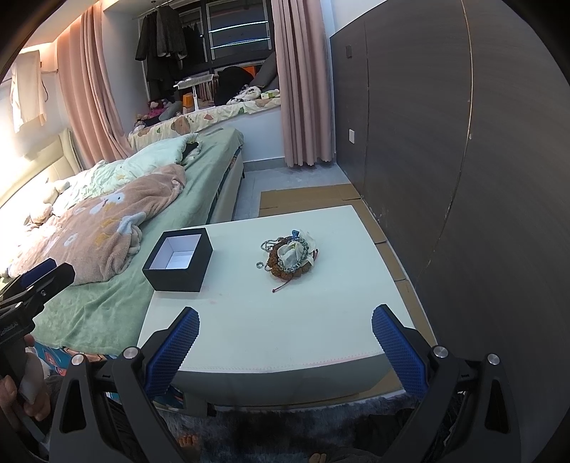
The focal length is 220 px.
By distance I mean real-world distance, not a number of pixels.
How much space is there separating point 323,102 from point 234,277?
1646 millimetres

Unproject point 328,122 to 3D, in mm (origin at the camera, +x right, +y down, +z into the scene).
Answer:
(356, -999, 1578)

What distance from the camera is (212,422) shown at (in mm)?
494

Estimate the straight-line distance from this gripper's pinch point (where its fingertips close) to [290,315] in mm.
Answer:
206

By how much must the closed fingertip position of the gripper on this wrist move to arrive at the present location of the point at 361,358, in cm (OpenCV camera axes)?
(10.0, 11.5, 12.1)

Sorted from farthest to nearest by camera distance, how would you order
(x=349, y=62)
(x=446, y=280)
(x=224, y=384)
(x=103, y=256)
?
(x=349, y=62)
(x=446, y=280)
(x=103, y=256)
(x=224, y=384)

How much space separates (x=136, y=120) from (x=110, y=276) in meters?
2.357

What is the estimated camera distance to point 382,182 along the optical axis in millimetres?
1037

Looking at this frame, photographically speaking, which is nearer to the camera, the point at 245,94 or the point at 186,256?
the point at 186,256

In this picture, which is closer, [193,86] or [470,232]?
[470,232]

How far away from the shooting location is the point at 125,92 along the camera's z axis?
4.746ft

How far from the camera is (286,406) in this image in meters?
0.540

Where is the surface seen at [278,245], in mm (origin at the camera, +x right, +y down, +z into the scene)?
(-11, 2, 401)

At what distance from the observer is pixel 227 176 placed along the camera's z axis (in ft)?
4.035

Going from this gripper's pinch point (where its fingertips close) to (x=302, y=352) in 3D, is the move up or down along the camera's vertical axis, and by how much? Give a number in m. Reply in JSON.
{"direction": "down", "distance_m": 0.111}

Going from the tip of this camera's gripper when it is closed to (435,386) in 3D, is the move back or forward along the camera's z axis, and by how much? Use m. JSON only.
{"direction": "back", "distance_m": 0.084}

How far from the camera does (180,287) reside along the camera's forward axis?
36.5 cm

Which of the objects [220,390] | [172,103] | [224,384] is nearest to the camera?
[224,384]

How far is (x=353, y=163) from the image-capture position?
1456 millimetres

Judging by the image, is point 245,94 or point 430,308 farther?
point 245,94

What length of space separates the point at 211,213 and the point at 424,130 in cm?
91.5

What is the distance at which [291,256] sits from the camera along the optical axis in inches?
14.39

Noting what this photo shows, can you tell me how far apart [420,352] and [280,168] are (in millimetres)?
1994

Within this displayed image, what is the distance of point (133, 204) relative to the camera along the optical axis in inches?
22.17

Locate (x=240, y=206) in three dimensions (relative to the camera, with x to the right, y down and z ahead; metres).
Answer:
(-0.310, -0.264, 1.488)

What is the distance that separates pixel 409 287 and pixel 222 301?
2.630ft

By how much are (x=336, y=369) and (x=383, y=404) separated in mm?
456
